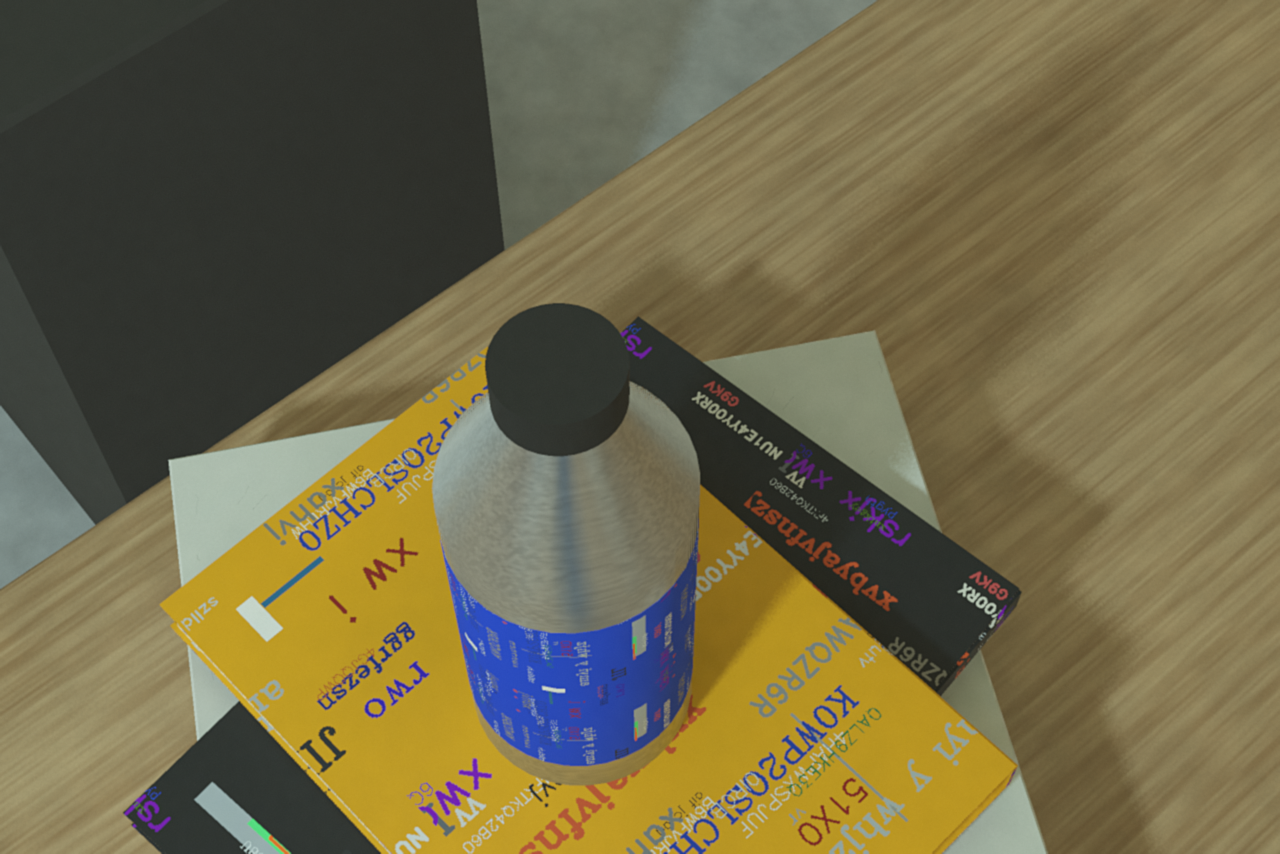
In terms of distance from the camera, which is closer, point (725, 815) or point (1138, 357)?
point (725, 815)

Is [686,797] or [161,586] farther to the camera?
[161,586]

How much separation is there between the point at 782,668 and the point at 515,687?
0.320 ft

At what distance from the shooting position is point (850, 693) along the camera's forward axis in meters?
0.542

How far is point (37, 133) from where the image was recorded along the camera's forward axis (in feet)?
3.362

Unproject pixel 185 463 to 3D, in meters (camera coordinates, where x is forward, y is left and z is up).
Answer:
(0.612, 0.143, -0.012)

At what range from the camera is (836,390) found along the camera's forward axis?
0.624m

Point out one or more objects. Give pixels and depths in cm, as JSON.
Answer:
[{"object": "book", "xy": [419, 753], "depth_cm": 53.4}]

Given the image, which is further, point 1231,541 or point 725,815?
point 1231,541

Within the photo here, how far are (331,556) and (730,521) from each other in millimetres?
117

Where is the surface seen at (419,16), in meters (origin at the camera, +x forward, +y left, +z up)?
(1.173, 0.133, 0.248)

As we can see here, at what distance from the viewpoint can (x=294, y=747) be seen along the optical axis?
1.755ft

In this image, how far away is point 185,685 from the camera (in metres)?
0.628

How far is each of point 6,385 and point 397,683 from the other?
3.494 ft

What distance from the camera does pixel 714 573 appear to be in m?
0.561

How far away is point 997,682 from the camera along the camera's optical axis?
627 millimetres

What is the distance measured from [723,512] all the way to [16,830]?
24.3 centimetres

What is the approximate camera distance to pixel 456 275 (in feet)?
4.607
